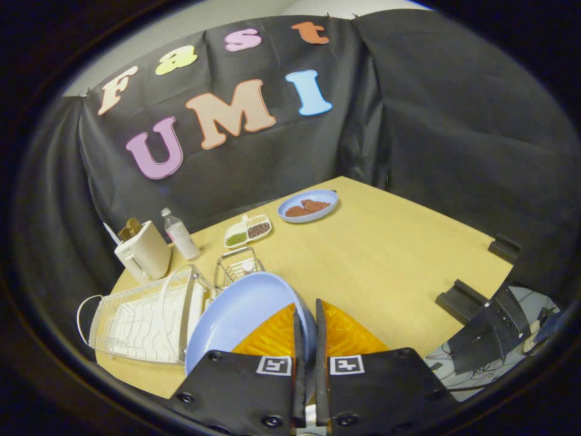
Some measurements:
How far away does the spot at pixel column 414, row 140 sit from the point where this was shot? Roughly is fine. Tell me briefly.
Answer:
Maybe 79cm.
What is the depth value of the spot at pixel column 373, row 122? Roughly is fine. Answer in a sentence.
Answer:
That's 90cm.
What is the depth value of the spot at pixel column 178, row 214? Roughly is fine. Tell me briefly.
Answer:
Somewhere near 91cm.
Checking: how far is the spot at pixel column 442, row 114 from my camera right now? Roughly is fine. Tell me briefly.
Answer:
Somewhere near 57cm.
